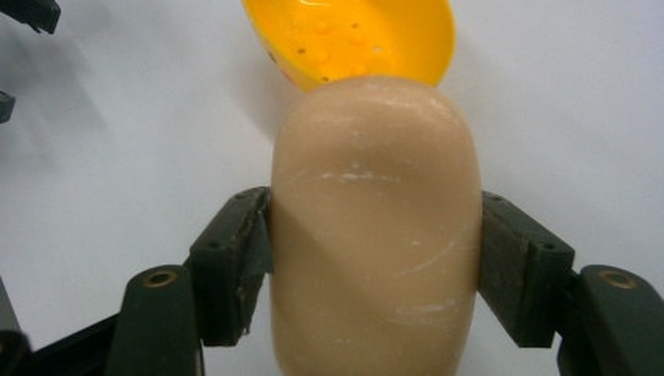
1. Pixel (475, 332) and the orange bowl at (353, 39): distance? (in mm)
151 mm
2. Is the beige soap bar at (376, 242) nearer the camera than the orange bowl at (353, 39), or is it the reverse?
the beige soap bar
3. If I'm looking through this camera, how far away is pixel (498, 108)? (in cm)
17.5 cm
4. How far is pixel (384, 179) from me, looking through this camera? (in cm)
7.9 cm
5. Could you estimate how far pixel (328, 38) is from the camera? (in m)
0.180 m
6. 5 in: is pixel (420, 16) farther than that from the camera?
yes
